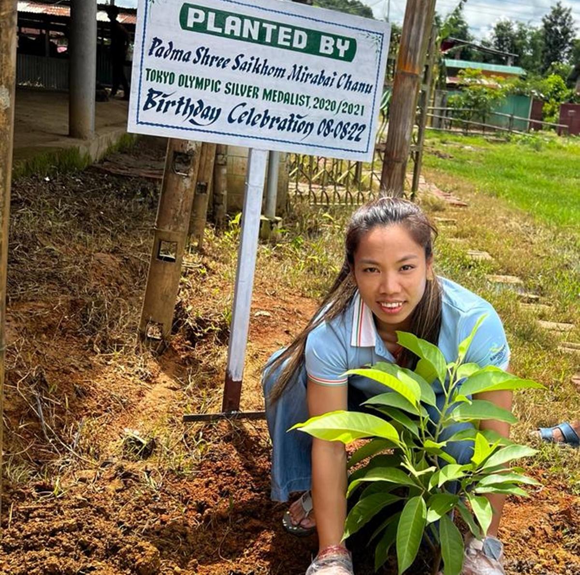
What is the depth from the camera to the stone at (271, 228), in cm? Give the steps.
Edge pixels: (275, 216), (275, 242)
Real size parallel to the image plane ≈ 18.6 cm
Apparent size = 242 - 216 = 26 px
Focal length ≈ 710 px
Depth = focal length · real size / apparent size = 710 · 18.6 / 26 = 507.9 cm
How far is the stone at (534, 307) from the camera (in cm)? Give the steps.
Edge pixels: (519, 306), (552, 308)
Real size parallel to the image plane ≈ 21.7 cm
Apparent size = √((552 - 519)² + (308 - 306)²) = 33 px
Depth = focal length · real size / apparent size = 710 · 21.7 / 33 = 466.9 cm
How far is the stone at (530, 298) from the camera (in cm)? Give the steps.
Edge pixels: (518, 296), (540, 299)
Real size parallel to the image plane ≈ 15.6 cm
Apparent size = √((540 - 518)² + (299 - 296)²) = 22 px
Depth = focal length · real size / apparent size = 710 · 15.6 / 22 = 503.5 cm
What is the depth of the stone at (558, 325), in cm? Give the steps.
Edge pixels: (538, 322), (575, 326)
Real size parallel to the image plane ≈ 23.1 cm
Apparent size = √((575 - 538)² + (326 - 322)²) = 37 px
Depth = focal length · real size / apparent size = 710 · 23.1 / 37 = 443.3 cm
